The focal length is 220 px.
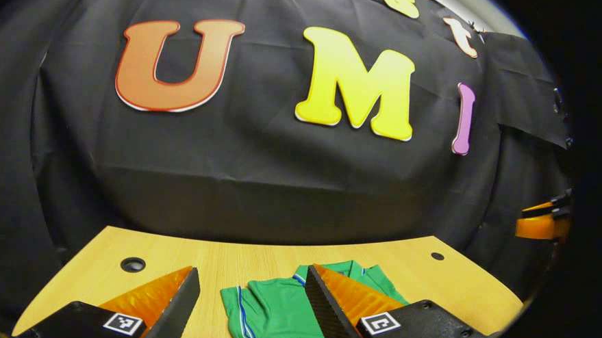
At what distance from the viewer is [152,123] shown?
0.386 meters

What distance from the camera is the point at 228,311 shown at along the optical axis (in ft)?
0.837

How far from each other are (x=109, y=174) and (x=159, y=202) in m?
0.156

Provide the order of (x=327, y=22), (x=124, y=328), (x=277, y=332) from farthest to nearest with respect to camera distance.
(x=327, y=22), (x=277, y=332), (x=124, y=328)

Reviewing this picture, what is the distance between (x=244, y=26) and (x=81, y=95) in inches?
17.70

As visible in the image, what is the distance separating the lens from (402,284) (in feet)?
1.250

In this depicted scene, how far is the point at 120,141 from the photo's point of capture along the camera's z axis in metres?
0.365

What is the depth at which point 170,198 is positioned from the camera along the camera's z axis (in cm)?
42.2

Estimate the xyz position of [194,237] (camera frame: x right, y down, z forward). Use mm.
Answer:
(-251, 187, 458)

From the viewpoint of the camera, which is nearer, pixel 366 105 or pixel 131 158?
pixel 131 158

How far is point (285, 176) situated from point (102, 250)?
45.9 centimetres

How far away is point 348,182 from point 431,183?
1.012ft

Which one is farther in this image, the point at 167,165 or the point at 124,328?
the point at 167,165

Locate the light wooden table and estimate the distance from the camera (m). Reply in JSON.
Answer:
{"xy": [244, 260], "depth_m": 0.418}

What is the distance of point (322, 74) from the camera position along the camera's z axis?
47.1 centimetres

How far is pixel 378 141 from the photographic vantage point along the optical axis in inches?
20.92

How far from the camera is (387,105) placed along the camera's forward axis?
0.523 m

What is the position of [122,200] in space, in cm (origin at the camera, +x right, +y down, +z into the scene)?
(-41.9, 8.1, 38.9)
